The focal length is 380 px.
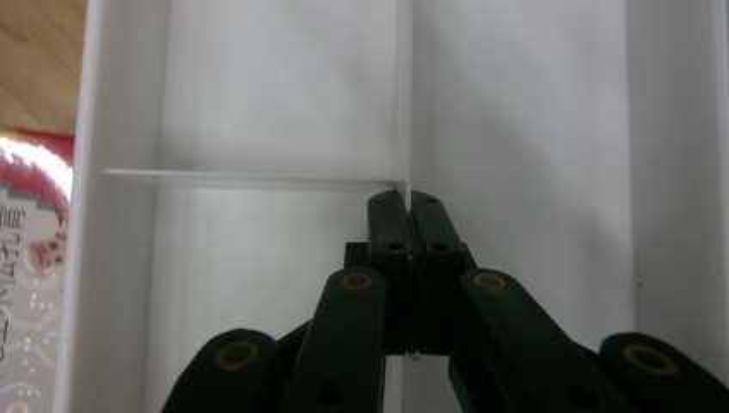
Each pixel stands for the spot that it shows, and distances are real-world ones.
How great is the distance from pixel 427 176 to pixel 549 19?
84 mm

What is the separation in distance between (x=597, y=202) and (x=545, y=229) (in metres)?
0.025

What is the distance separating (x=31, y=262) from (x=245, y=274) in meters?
0.074

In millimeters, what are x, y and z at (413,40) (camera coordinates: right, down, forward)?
(20, -65, 147)

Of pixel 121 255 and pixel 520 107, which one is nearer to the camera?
pixel 121 255

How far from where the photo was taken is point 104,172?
99mm

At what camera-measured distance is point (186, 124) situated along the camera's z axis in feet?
0.452

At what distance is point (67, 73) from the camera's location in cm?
13.1

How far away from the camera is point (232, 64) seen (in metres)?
0.140

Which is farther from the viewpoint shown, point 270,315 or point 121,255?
point 270,315

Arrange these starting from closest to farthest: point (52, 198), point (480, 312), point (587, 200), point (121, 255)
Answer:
point (480, 312) → point (121, 255) → point (52, 198) → point (587, 200)

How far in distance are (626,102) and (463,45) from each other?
0.240 ft

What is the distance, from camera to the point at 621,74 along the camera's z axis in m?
0.155

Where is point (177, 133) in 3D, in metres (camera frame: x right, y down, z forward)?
(-0.069, -0.027, 0.137)

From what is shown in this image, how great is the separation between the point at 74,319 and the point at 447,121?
5.26 inches

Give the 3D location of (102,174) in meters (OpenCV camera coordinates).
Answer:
(-0.069, -0.008, 0.098)

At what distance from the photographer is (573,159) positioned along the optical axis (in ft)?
0.500

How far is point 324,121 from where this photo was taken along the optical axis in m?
0.142

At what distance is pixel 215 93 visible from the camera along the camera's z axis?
139mm

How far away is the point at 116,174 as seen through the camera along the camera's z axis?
10.3cm

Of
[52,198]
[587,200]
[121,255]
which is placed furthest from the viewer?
[587,200]

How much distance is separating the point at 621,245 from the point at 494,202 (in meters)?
0.057

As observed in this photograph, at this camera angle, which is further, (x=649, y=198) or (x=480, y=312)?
(x=649, y=198)
